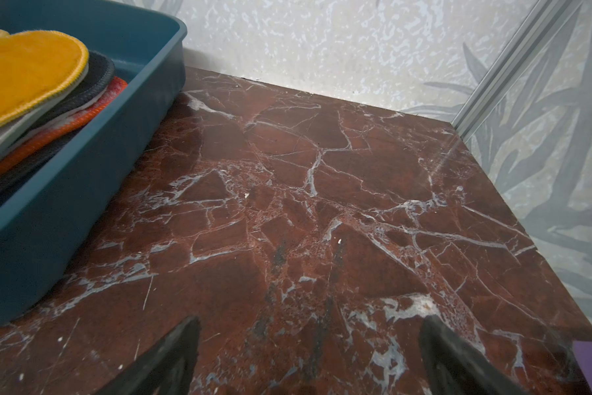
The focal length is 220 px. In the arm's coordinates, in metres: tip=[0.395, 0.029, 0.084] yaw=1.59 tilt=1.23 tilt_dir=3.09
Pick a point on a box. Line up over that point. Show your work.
Box: at (86, 177)
Going straight down, the gripper lands at: (288, 361)
Offset right in the picture ≈ -0.144 m
Offset up in the picture ≈ 0.078 m
Picture right, in the arm's axes = (cos(yaw), sin(yaw)) = (cos(1.59), sin(1.59)) = (-0.019, 1.000)
Picture up, in the arm's axes = (-sin(yaw), cos(yaw)) = (-1.000, -0.019)
Move = offset right × picture right + offset up × picture up = -0.144 × (-0.019, 1.000) + 0.078 × (-1.000, -0.019) = (-0.075, -0.145) m
New position = tip + move = (0.395, 0.029) + (-0.075, -0.145) = (0.320, -0.116) m
Distance to move = √((-0.075)² + (-0.145)²) = 0.163 m
Lined up before the move (within 0.02 m)? 0.163 ≥ 0.02, so no
